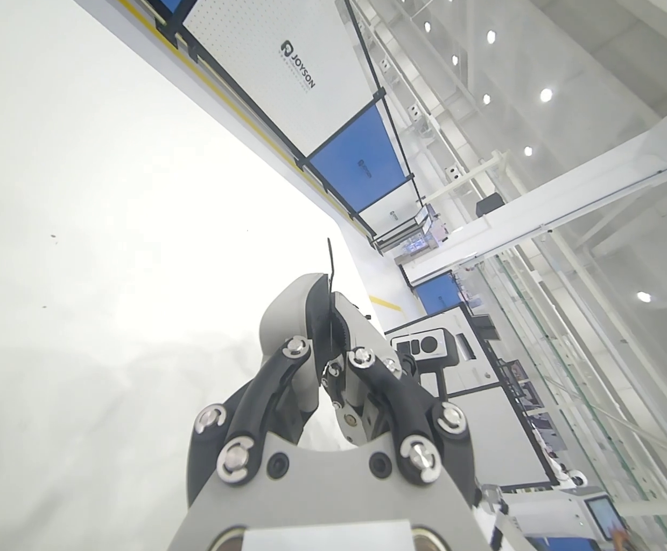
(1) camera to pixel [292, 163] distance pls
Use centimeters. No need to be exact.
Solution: 270
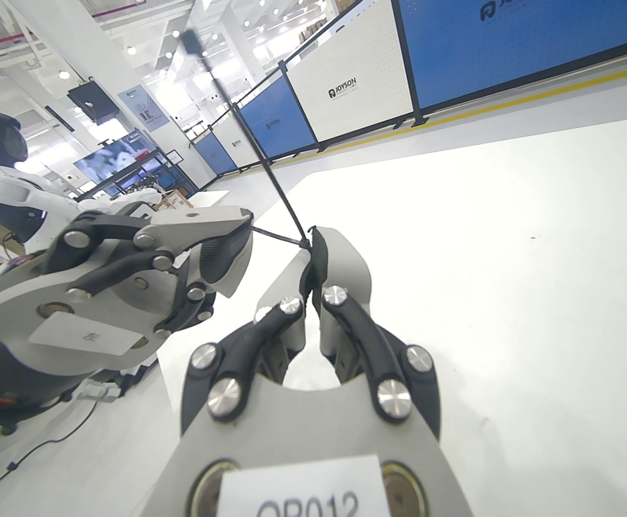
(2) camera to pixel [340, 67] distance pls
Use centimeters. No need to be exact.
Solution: 223
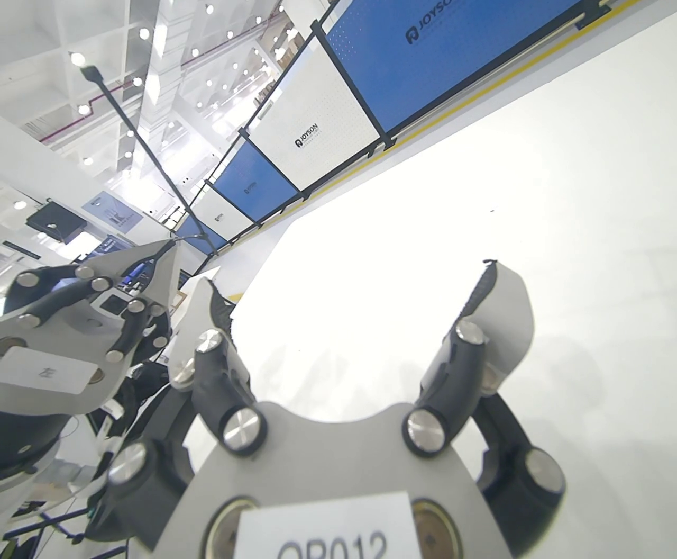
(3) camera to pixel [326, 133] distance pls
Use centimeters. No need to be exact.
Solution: 249
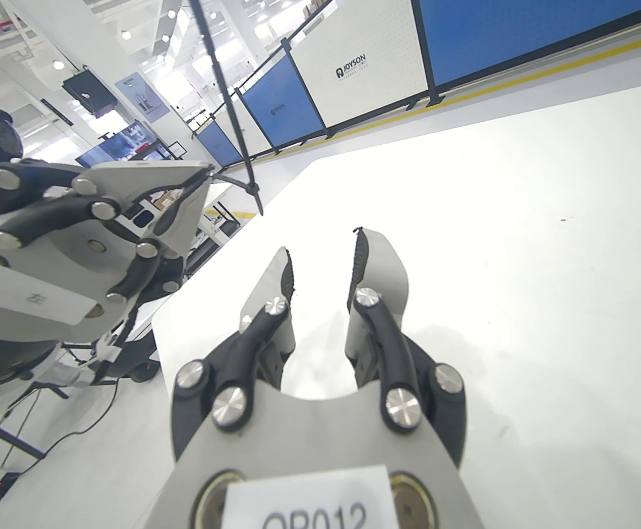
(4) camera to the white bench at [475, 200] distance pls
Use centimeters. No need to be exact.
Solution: 26
